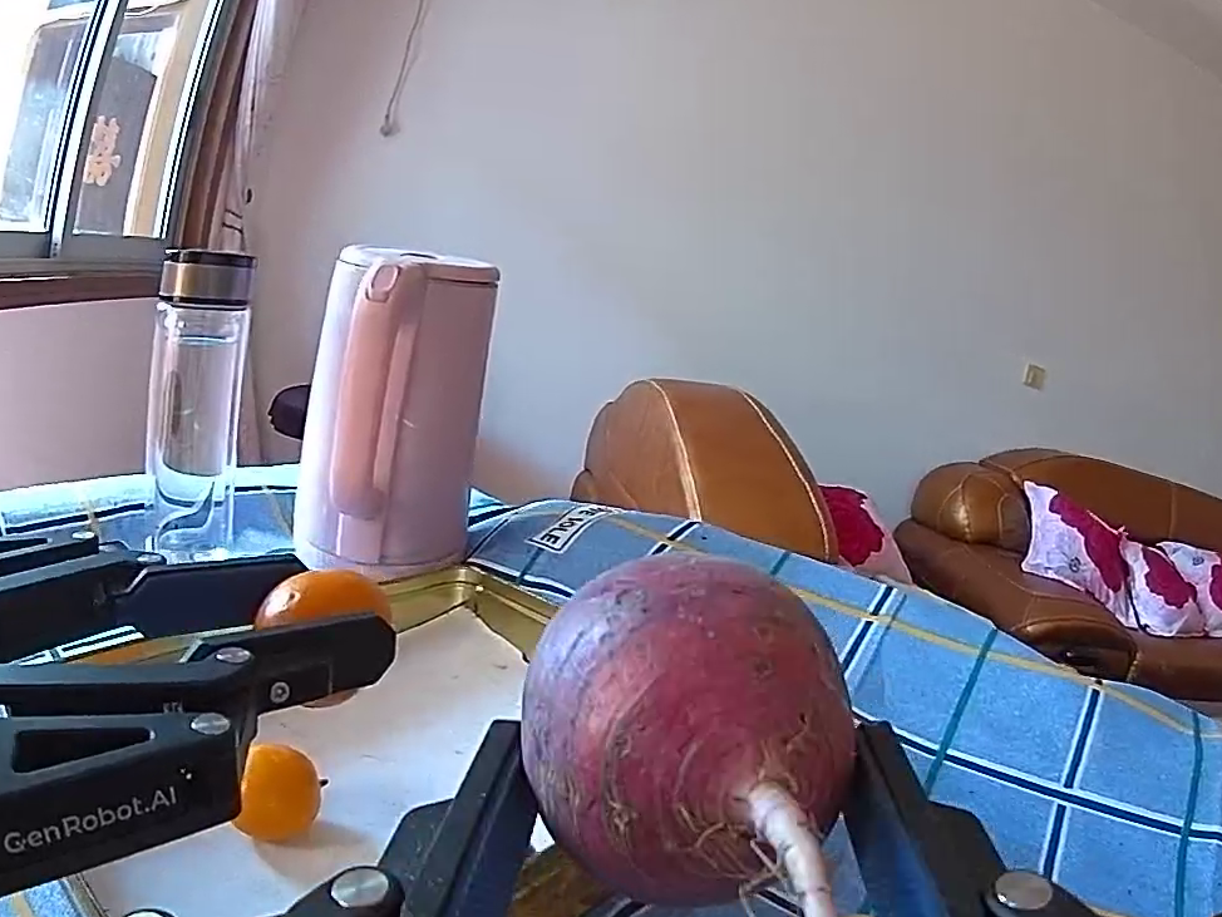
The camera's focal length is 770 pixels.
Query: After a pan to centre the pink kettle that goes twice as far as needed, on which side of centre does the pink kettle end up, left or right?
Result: right
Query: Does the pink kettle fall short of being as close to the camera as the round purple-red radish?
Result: yes
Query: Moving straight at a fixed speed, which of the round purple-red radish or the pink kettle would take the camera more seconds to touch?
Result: the pink kettle
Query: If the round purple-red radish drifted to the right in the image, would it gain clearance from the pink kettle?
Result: yes
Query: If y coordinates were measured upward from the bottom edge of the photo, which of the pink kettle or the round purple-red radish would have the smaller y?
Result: the round purple-red radish
